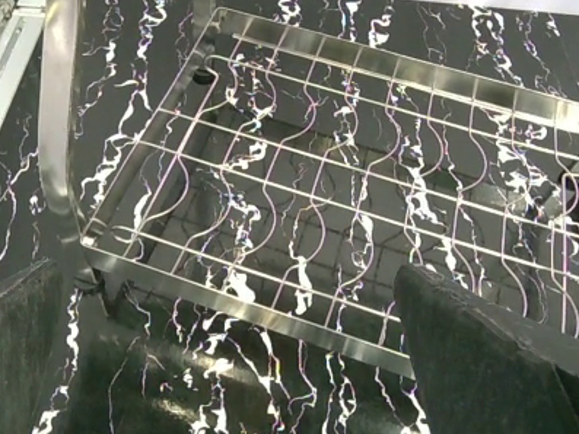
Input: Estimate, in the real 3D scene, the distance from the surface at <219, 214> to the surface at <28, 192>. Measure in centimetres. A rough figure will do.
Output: About 17 cm apart.
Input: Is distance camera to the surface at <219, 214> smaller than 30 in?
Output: Yes.
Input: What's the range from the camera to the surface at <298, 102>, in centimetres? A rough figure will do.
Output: That's 58 cm.
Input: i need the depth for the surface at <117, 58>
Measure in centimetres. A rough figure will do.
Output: Estimated at 59 cm.
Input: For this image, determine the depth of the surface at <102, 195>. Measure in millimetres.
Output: Estimated at 490 mm.
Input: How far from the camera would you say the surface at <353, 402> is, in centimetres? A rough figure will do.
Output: It's about 42 cm away.
